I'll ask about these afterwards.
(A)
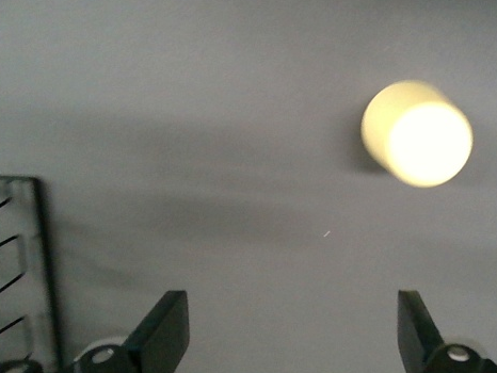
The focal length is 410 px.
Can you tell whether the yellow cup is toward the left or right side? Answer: right
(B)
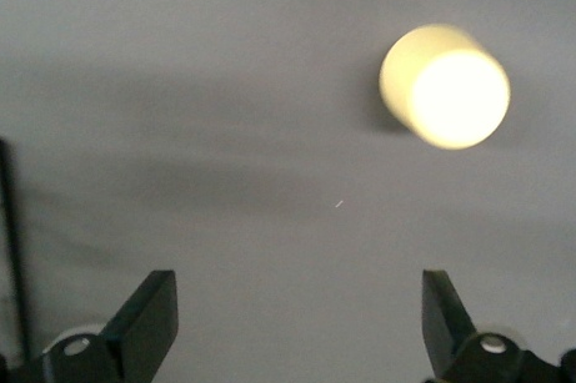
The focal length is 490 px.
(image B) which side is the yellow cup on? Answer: right
